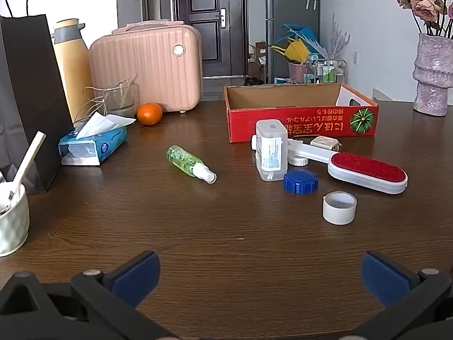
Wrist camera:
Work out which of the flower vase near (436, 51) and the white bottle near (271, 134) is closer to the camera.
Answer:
the white bottle
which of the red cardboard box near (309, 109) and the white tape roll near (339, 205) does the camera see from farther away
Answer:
the red cardboard box
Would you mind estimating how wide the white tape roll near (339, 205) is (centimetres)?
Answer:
approx. 4.3 centimetres
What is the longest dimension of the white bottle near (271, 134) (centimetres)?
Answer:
approx. 10.0 centimetres
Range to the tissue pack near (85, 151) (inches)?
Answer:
approx. 22.0 inches
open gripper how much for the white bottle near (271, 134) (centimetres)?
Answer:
approx. 4.9 centimetres
